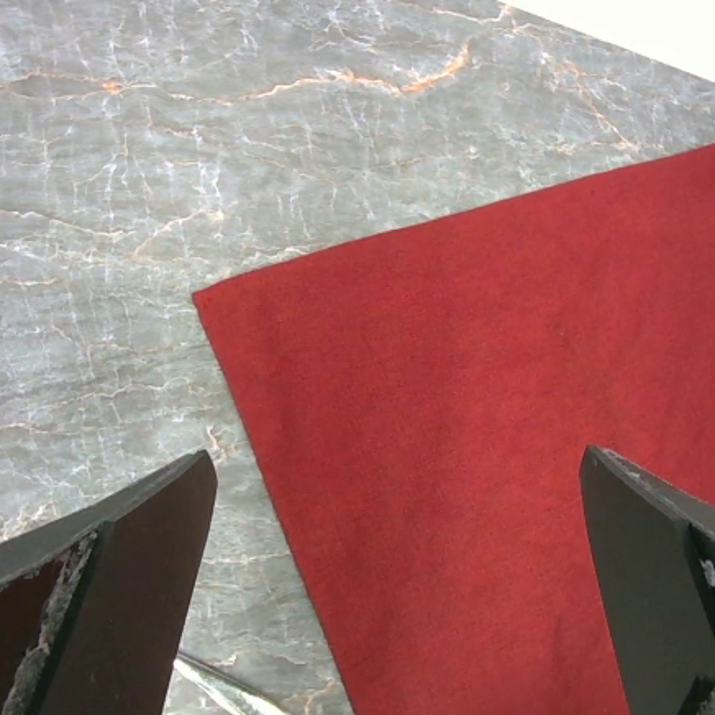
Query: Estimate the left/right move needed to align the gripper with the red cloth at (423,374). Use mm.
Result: That's 16 mm to the right.
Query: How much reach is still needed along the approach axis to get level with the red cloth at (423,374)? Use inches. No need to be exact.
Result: Approx. 8 in.
